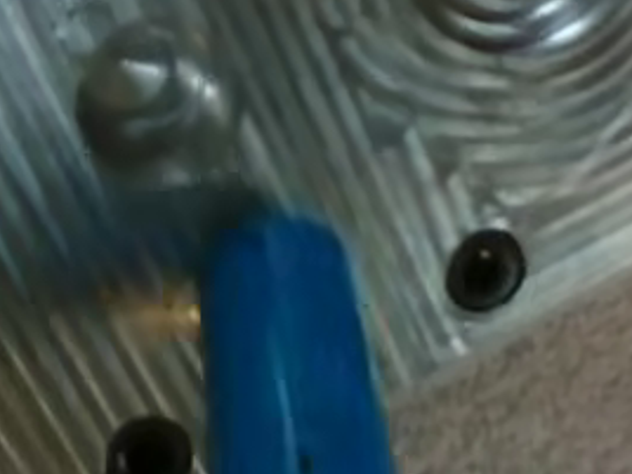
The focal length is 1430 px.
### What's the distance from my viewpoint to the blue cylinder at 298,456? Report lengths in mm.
116 millimeters, roughly.

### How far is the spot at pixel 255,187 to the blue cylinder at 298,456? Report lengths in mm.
Approximately 51 millimeters.

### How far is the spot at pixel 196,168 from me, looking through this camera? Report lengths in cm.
It's about 15.8 centimeters away.

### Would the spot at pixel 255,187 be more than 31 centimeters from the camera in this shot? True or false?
false

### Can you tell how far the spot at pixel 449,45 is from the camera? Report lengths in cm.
Roughly 16.4 centimeters.

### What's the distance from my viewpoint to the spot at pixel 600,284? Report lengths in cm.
It's about 18.1 centimeters away.

